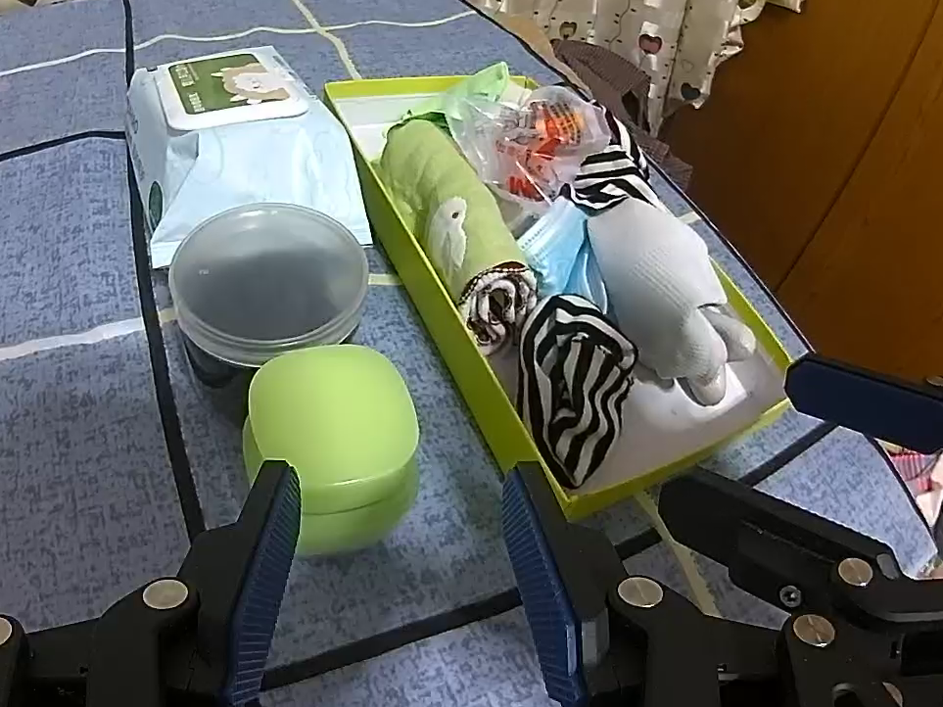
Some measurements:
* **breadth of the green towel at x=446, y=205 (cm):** 3.5
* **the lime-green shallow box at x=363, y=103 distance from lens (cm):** 36.4
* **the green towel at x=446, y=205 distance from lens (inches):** 10.0
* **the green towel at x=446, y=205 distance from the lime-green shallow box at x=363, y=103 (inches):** 5.8
